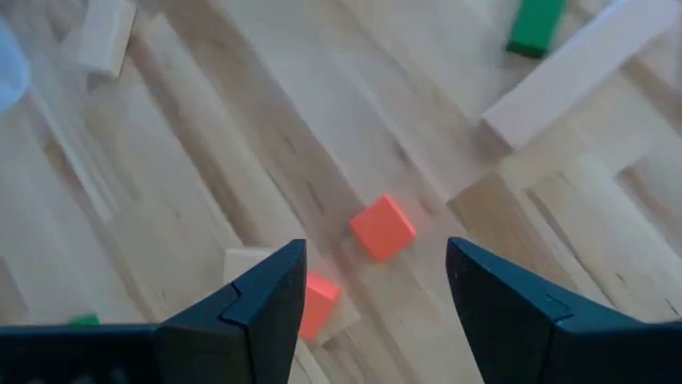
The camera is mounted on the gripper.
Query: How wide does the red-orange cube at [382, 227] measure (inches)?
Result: 1.2 in
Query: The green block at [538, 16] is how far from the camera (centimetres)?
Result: 20.9 cm
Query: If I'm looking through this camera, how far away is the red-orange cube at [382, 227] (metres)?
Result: 0.203 m
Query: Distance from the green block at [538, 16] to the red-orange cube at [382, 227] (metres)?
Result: 0.161 m
